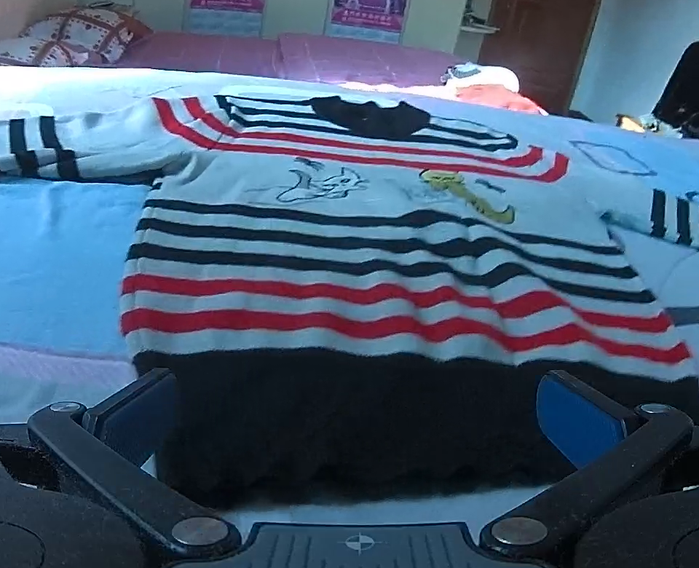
### Determine whether pixel (442, 76) is positioned farther from the camera than pixel (673, 375). Write 1 for yes and 0 for no.
1

### In this picture, how far from the camera is pixel (178, 229)? No need to be exact. Use a full sentence.
Along the camera's viewing axis, pixel (178, 229) is 0.4m out.

### If I'm looking through this camera, how far away is pixel (348, 85)? No need to be exact. Use a full sentence.
Measured from the camera, pixel (348, 85) is 1.6m away.

### How far is pixel (680, 89) from me, looking through this camera? No need to be exact. Use a full sentence.
The camera is separated from pixel (680, 89) by 2.6m.

### Estimate the camera's range to pixel (678, 76). No need to be exact. Use a full sentence.
Along the camera's viewing axis, pixel (678, 76) is 2.6m out.

### What's the distance to pixel (199, 17) from the camera position? No need to be exact. Use a full sentence.
From the viewpoint of this photo, pixel (199, 17) is 2.6m away.

